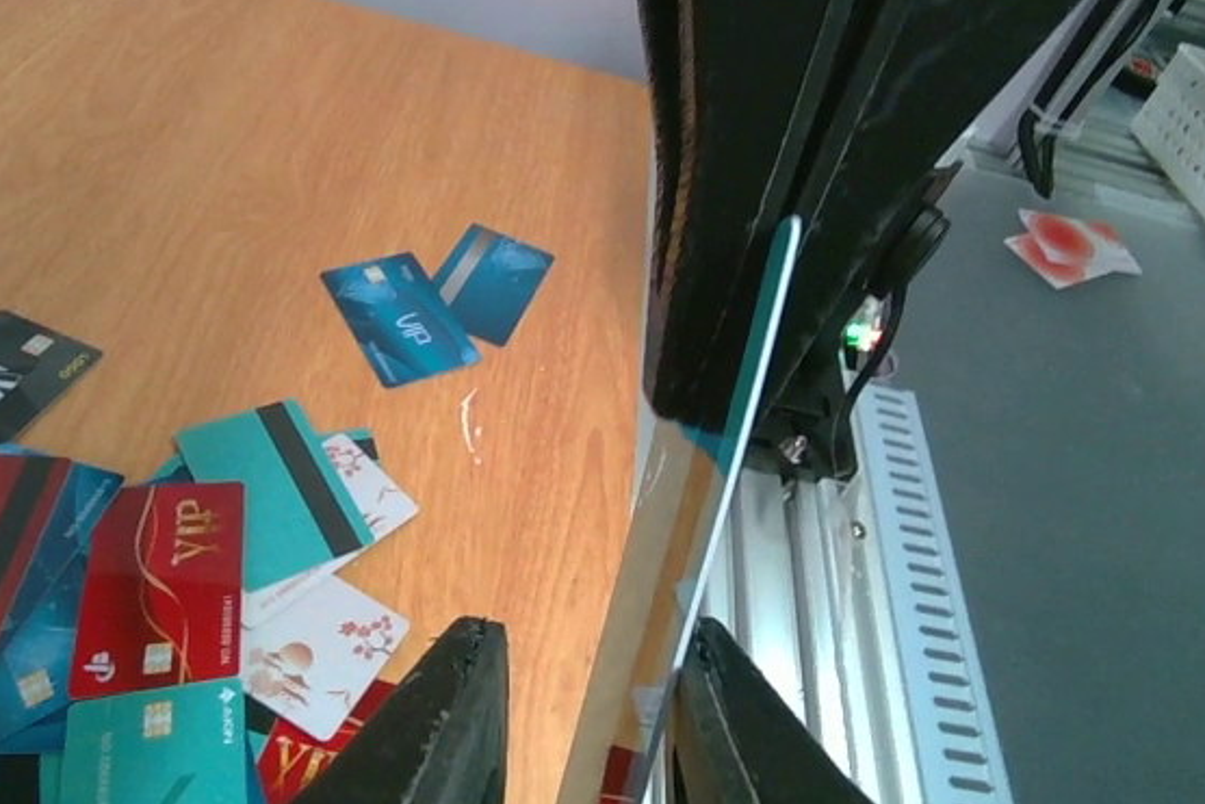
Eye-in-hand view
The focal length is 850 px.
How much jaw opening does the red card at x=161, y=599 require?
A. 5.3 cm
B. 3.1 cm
A
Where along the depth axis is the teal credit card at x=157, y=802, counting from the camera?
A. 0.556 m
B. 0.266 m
B
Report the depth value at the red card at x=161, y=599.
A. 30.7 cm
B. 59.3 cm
A
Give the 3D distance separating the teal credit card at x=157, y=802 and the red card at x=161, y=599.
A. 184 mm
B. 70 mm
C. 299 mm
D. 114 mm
B
